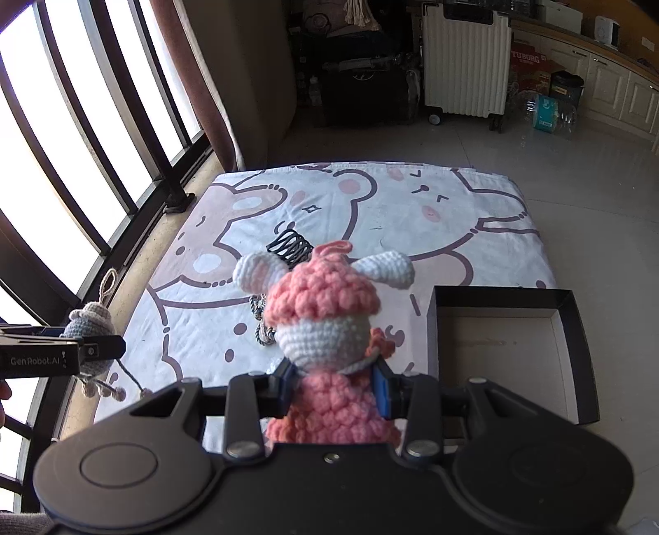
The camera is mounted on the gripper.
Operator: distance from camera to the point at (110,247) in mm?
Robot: The depth is 541 millimetres.
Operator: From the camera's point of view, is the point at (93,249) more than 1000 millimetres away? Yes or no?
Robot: No
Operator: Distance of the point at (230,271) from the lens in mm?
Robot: 507 millimetres from the camera.
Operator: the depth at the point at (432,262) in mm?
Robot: Somewhere near 458 millimetres.
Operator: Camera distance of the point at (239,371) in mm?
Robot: 394 millimetres or so.
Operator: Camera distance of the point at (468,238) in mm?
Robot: The point at (468,238) sits about 480 millimetres away.
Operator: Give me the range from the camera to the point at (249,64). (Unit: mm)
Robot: The camera is 708 millimetres from the point at (249,64).
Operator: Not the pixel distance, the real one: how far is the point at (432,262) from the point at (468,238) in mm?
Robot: Just about 91 millimetres.
